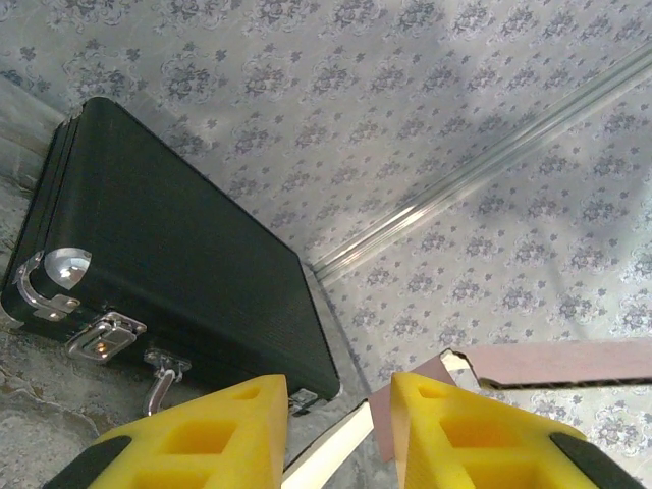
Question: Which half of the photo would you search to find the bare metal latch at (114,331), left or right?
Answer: left

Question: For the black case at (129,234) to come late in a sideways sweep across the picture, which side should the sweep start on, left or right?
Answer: right

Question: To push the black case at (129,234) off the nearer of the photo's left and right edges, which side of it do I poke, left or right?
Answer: right

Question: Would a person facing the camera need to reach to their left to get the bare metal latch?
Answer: no

